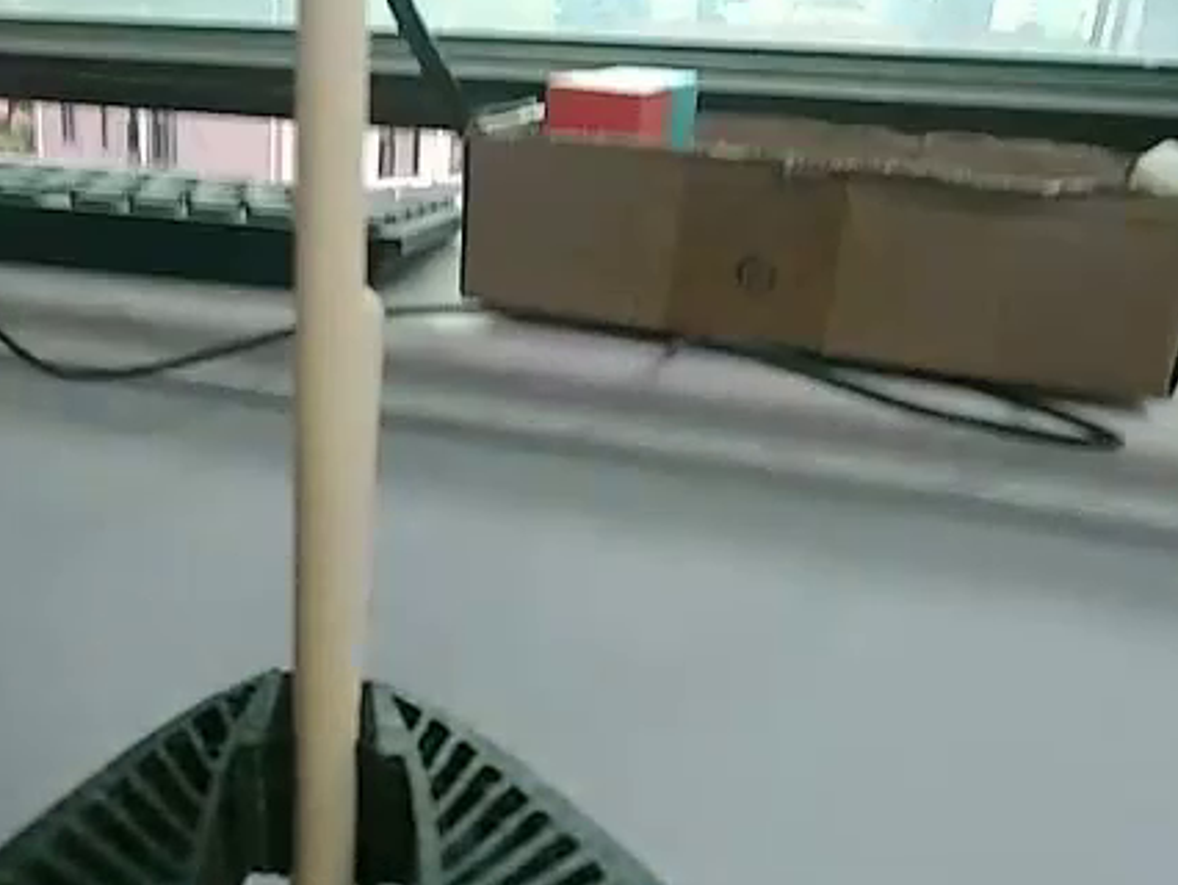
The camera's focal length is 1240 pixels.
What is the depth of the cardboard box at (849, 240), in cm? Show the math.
Physical size ≈ 4.7 cm
Opposite edges: (839, 360), (856, 170)
Size in pixels = sqrt((856 - 839)^2 + (360 - 170)^2) = 191 px
Distance = focal length * physical size / size in pixels = 1240 * 4.7 / 191 = 30.5 cm
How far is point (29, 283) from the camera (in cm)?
40.9
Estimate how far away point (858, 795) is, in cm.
38.4
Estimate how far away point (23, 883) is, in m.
0.092
